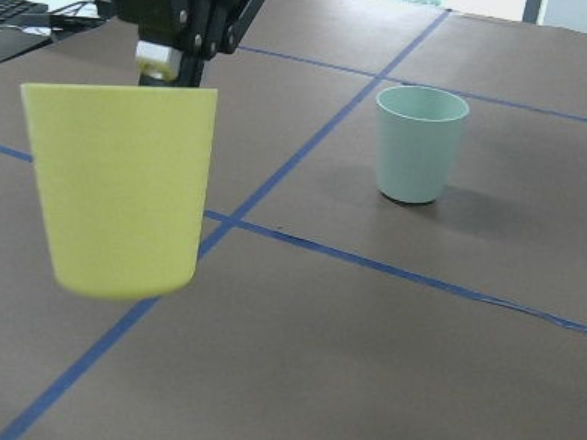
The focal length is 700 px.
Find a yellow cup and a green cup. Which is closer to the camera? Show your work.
Yellow cup: at (120, 152), depth ≈ 28.6 cm
Green cup: at (410, 152), depth ≈ 59.4 cm
Compare the depths: 28.6 < 59.4
Closer: yellow cup
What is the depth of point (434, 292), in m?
0.495
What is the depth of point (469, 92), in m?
0.841
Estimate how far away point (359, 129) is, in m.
0.735
